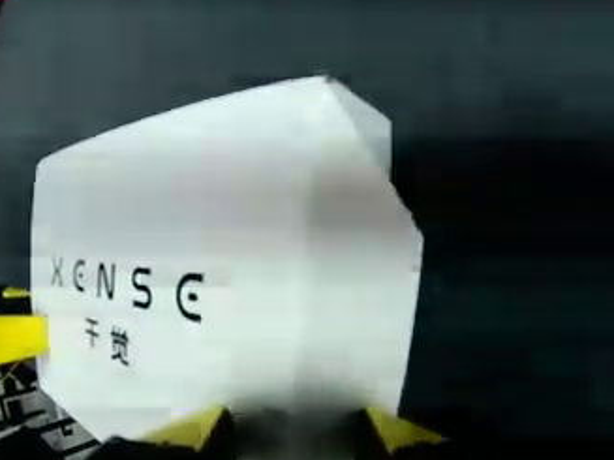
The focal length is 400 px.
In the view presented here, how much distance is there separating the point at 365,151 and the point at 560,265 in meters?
0.07

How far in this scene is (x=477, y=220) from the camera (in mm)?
118

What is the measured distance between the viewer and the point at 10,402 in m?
1.75

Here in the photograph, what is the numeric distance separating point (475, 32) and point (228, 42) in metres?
0.11

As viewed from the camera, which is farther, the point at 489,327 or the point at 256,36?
the point at 256,36

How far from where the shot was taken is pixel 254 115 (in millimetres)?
103

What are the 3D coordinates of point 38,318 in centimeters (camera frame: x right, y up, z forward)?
(-14.4, -4.5, 17.2)

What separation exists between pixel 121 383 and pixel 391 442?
4.30 inches

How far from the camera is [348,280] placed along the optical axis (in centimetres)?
10.4

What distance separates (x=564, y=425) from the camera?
9.8cm

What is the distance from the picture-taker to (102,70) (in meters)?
0.23

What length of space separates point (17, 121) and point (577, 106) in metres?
0.47

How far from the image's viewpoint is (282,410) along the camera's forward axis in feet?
0.31

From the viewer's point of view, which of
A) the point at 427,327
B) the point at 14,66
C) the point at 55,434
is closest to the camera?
the point at 427,327

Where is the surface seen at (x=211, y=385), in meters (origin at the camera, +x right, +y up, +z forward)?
(-0.028, -0.046, 0.108)

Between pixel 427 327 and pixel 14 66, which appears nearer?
pixel 427 327

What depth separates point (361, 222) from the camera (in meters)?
0.11

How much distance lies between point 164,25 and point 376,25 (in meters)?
0.14

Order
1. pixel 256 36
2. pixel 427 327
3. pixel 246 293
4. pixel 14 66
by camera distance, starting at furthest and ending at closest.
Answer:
pixel 14 66 > pixel 256 36 > pixel 427 327 > pixel 246 293

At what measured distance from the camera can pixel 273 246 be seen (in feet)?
0.32

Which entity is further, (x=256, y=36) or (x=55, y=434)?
(x=55, y=434)

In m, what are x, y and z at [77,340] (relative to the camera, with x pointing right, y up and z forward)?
(-0.107, -0.050, 0.156)

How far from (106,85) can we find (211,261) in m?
0.20
